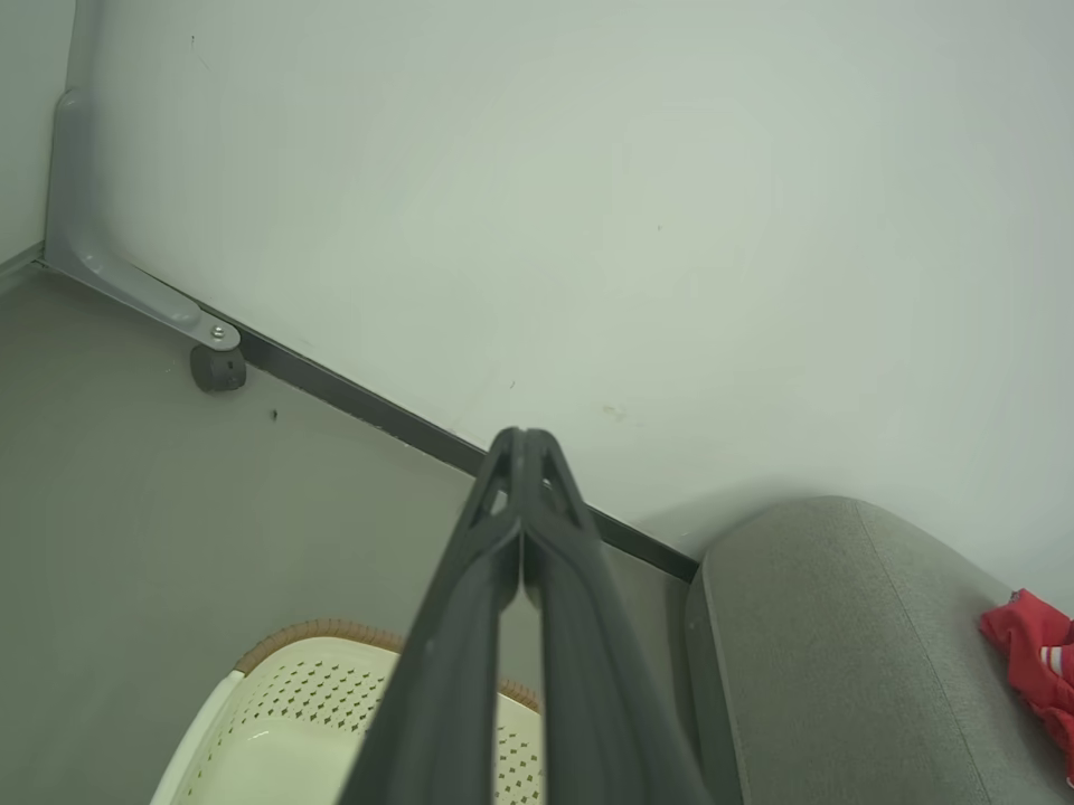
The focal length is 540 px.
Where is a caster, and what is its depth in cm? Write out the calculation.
Location: (218, 367)
Opposite edges: (190, 368), (245, 368)
Apparent size = 245 - 190 = 55 px
Actual size: about 6.5 cm
Distance from the camera = focal length * actual size / apparent size = 540 * 6.5 / 55 = 63.8 cm
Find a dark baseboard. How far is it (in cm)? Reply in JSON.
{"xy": [273, 359], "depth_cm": 70.5}
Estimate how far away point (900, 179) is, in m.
0.495
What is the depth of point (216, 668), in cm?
48.2
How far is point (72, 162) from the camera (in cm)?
50.8
